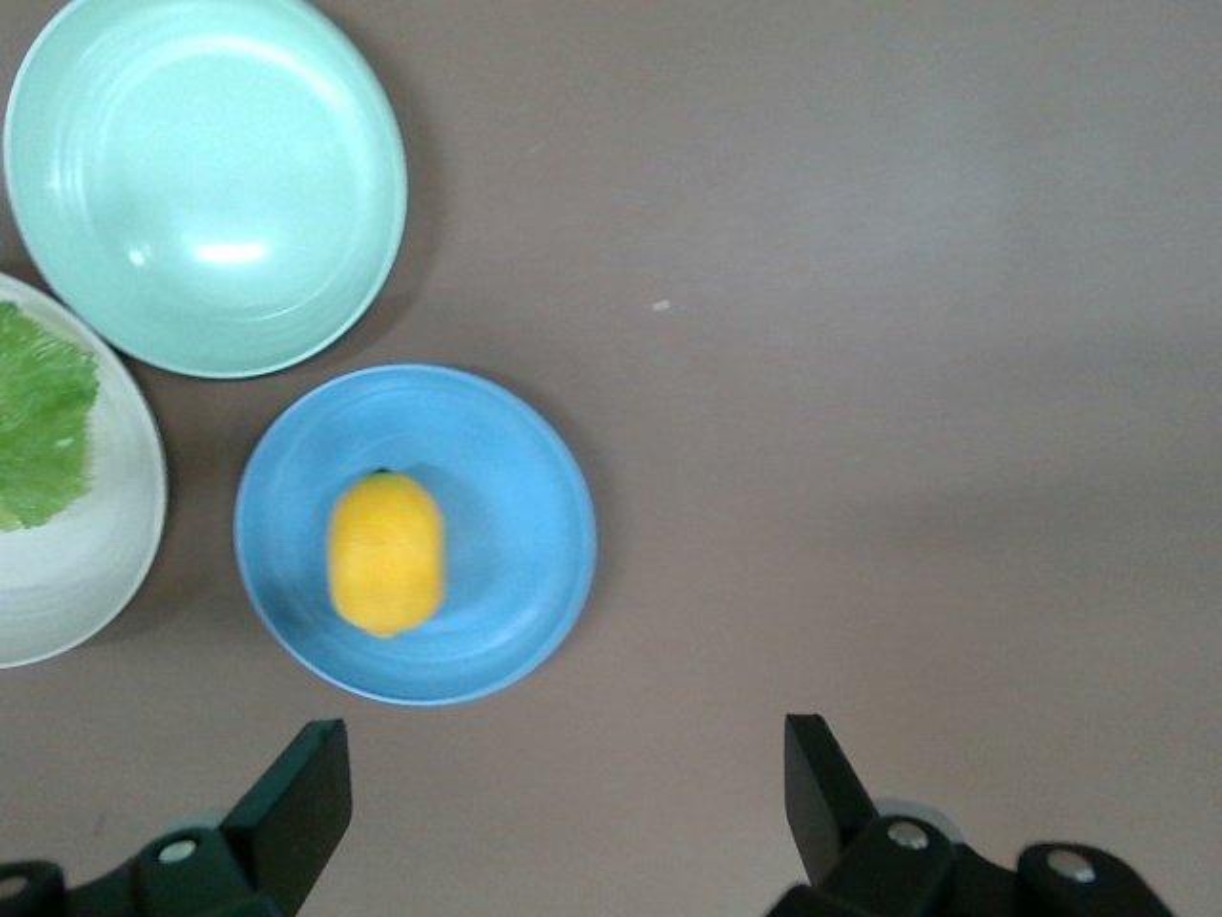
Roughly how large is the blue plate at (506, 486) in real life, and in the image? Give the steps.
Actual span ≈ 20.2 cm
Opposite edges: (235, 534), (594, 534)
Apparent span = 594 − 235 = 359 px
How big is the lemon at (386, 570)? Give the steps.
Actual span ≈ 8.6 cm
Opposite edges: (386, 470), (386, 637)
Apparent span = 637 − 470 = 167 px
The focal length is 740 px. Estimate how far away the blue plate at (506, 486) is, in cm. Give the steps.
Distance from the camera = focal length × actual span ÷ apparent span = 740 × 20.2 ÷ 359 = 41.6 cm
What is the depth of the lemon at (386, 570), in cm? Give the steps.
Distance from the camera = focal length × actual span ÷ apparent span = 740 × 8.6 ÷ 167 = 38.1 cm
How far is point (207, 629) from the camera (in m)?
0.44
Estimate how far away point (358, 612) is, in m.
0.37
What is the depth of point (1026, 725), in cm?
46.9
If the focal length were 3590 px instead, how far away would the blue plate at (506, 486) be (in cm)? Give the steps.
Distance from the camera = focal length × actual span ÷ apparent span = 3590 × 20.2 ÷ 359 = 202.0 cm
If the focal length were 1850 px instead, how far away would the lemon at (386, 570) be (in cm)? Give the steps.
Distance from the camera = focal length × actual span ÷ apparent span = 1850 × 8.6 ÷ 167 = 95.3 cm
